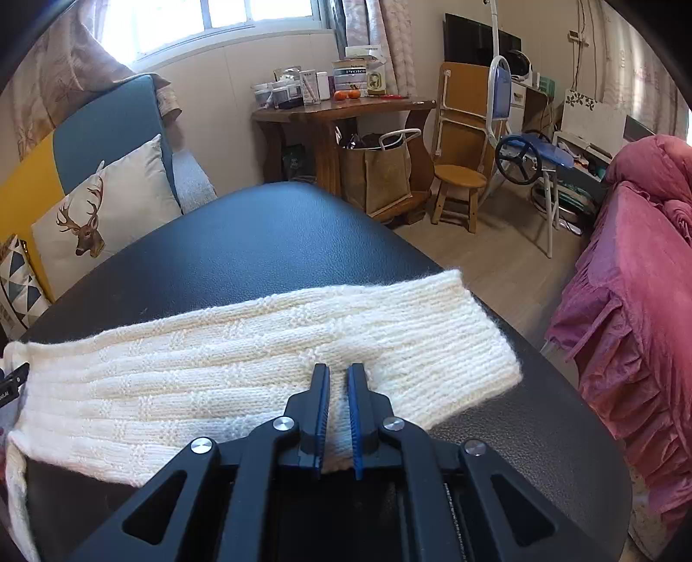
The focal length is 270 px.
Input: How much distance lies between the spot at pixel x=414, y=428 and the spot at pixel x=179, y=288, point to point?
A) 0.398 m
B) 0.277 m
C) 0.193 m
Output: C
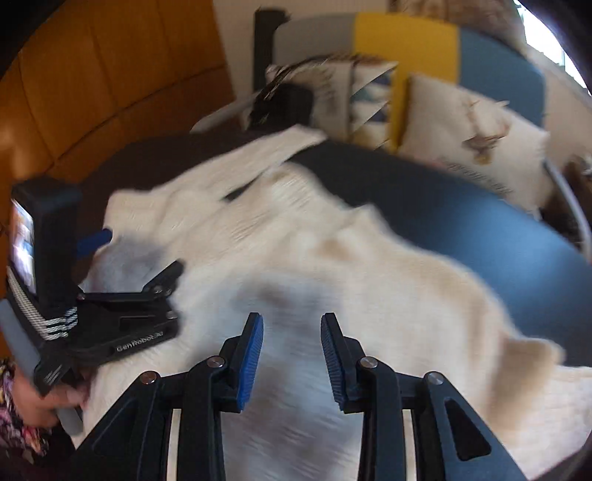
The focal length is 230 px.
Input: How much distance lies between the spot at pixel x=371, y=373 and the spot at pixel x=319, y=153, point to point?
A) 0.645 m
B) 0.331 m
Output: B
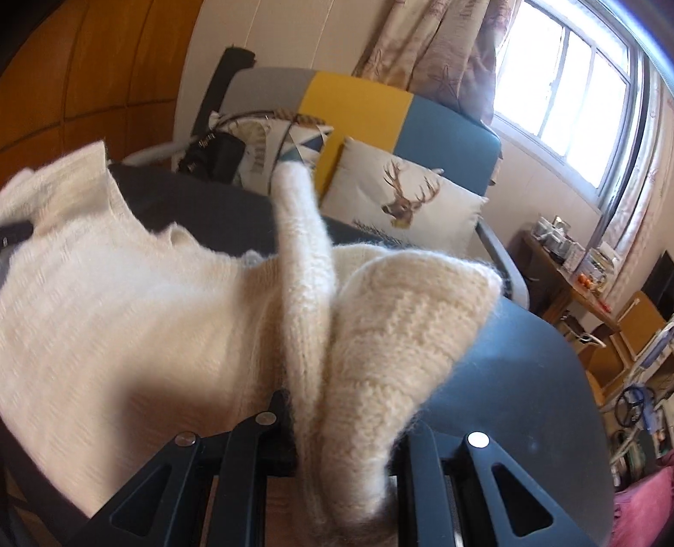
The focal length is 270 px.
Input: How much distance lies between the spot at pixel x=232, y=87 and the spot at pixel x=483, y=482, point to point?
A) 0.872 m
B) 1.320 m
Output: B
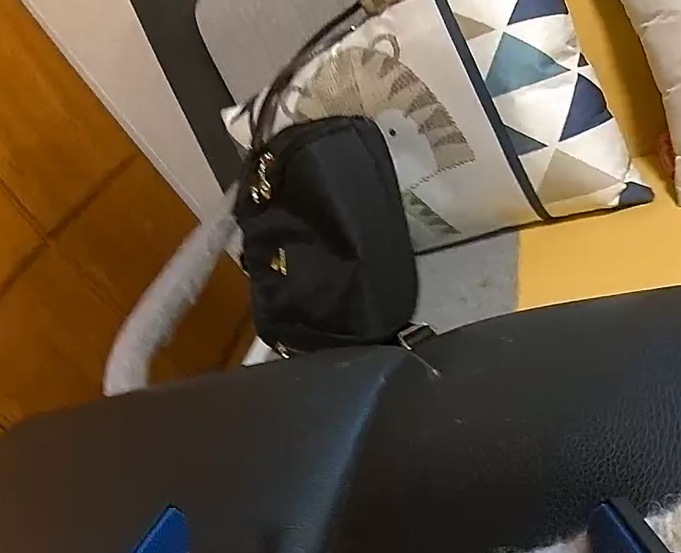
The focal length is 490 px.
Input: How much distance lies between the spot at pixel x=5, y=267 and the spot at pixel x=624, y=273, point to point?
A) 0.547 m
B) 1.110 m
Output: B
